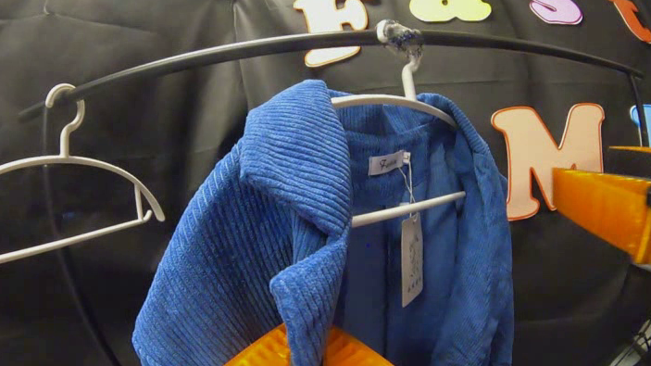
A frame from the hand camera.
Which one is closer to the lens, the blue corduroy jacket at (231,247) or pixel (452,204), in this image? Reply in plain English. The blue corduroy jacket at (231,247), by the look of it.
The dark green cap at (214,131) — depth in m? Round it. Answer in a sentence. I don't see the dark green cap anywhere in the frame.
Find the black rail and give the pixel. (269,44)
